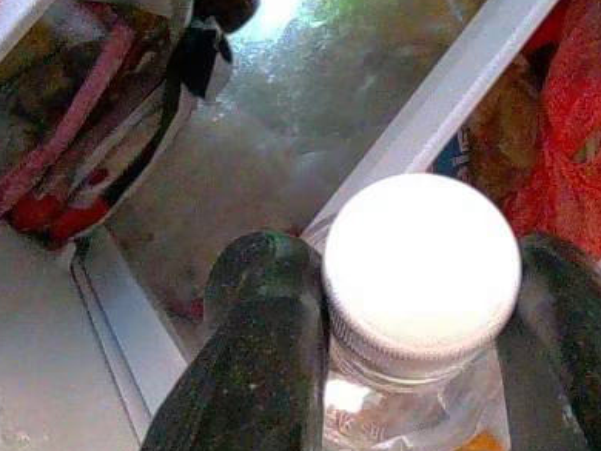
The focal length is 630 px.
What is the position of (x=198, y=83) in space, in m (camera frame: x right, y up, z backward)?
(-0.075, 0.106, -0.477)

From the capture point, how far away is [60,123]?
45.9 cm

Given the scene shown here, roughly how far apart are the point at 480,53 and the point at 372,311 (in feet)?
0.775

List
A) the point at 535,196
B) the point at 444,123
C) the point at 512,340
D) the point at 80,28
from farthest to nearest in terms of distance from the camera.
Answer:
the point at 80,28
the point at 535,196
the point at 444,123
the point at 512,340

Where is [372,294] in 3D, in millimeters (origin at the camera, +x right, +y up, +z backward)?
(10, -10, -86)

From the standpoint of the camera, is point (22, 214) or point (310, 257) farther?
point (22, 214)

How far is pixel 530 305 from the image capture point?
0.263 feet

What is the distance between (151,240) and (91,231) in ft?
0.149

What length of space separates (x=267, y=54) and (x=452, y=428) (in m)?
0.448

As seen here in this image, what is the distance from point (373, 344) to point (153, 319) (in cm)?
28.2

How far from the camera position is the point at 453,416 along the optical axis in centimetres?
11.9

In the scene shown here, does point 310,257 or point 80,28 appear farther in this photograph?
point 80,28

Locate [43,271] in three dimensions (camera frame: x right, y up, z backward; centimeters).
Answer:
(-15.9, -2.9, -40.8)

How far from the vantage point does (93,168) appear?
0.475 m

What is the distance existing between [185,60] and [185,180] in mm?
94

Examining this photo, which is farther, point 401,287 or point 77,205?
point 77,205

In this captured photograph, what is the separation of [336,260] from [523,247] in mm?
29

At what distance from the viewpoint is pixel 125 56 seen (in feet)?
1.537

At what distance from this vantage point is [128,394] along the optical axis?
282 millimetres

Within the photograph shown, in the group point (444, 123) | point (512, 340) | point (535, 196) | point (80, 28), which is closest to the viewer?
point (512, 340)

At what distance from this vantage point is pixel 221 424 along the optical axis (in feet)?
0.200

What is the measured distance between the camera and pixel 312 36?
51.7 cm

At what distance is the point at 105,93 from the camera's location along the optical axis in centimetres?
47.5
